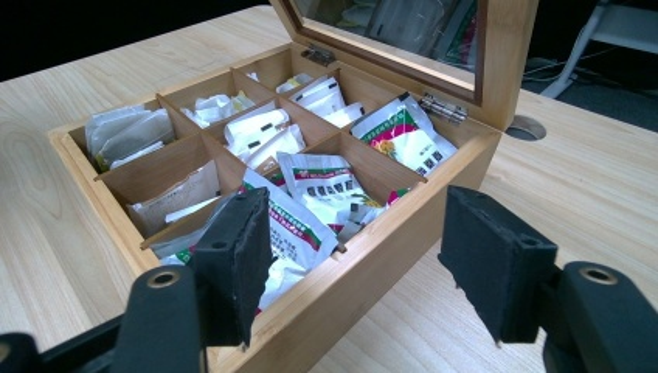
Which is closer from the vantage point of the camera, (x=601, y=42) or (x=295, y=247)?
(x=295, y=247)

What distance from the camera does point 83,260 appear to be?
25.0 centimetres

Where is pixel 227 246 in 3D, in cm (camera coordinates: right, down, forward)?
(-2.0, 1.2, 6.8)

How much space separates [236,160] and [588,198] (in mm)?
295

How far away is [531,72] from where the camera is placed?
1.79 metres

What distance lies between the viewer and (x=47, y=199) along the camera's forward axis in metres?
0.29

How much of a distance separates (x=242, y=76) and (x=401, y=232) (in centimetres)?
20.3

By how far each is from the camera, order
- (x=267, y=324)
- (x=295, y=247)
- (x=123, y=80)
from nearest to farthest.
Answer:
(x=267, y=324)
(x=295, y=247)
(x=123, y=80)

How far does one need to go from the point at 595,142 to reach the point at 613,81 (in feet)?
6.21

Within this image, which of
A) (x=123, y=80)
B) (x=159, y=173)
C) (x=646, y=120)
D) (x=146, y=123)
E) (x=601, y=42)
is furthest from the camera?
(x=601, y=42)

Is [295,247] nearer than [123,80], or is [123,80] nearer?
[295,247]

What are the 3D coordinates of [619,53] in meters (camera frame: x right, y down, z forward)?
(1.463, -0.669, 1.674)

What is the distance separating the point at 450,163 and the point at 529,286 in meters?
0.15

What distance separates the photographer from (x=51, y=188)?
0.997 feet

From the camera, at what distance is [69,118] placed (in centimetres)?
38.6

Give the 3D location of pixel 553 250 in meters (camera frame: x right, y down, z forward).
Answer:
(0.045, 0.013, 0.067)

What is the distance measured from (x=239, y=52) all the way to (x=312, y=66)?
9.26 inches

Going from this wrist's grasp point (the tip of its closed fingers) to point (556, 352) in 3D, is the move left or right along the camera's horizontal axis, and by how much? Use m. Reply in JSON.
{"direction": "right", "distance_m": 0.034}

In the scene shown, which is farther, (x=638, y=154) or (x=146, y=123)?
(x=638, y=154)

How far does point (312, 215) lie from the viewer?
0.568 feet

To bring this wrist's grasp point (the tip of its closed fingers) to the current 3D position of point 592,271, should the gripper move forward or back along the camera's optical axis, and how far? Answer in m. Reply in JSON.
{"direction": "back", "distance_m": 0.049}

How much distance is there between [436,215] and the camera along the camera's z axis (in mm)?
221

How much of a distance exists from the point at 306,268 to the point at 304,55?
0.762 ft

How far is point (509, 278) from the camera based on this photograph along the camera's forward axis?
7.0 centimetres

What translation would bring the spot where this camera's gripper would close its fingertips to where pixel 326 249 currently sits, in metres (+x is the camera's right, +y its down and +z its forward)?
(-0.009, 0.022, 0.054)

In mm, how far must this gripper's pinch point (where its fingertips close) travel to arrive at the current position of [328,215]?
79

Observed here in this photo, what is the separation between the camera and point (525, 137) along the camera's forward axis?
1.158ft
